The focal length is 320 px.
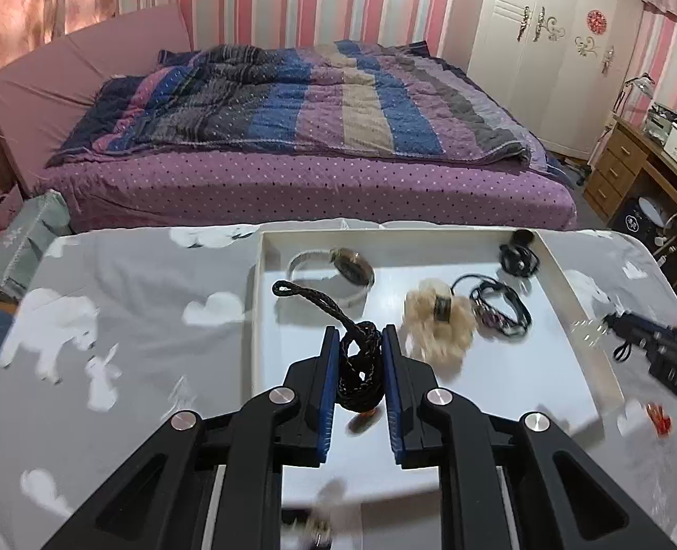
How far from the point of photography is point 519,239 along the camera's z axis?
12.89 inches

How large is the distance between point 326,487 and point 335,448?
3.2 centimetres

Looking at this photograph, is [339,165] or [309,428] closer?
[309,428]

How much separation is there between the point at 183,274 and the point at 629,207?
8.383ft

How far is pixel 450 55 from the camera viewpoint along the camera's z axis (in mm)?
2016

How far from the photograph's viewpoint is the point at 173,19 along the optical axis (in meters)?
1.652

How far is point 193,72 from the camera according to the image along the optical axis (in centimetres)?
123.7

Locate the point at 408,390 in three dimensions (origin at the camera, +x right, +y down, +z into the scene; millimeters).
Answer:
(18, 31, 80)

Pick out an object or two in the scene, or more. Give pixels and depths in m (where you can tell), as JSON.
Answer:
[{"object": "red charm", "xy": [657, 417]}, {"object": "white tray", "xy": [257, 311], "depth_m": 0.252}]

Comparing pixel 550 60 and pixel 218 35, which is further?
pixel 218 35

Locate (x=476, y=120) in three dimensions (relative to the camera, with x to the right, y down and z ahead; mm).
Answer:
(575, -649, 1144)

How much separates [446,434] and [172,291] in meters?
0.294

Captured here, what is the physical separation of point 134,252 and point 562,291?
1.607 ft

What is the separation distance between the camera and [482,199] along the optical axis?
962mm

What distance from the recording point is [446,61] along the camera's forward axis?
210.4 cm

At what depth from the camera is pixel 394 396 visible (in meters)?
0.079

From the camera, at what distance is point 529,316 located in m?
0.293

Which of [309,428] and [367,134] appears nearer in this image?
[309,428]
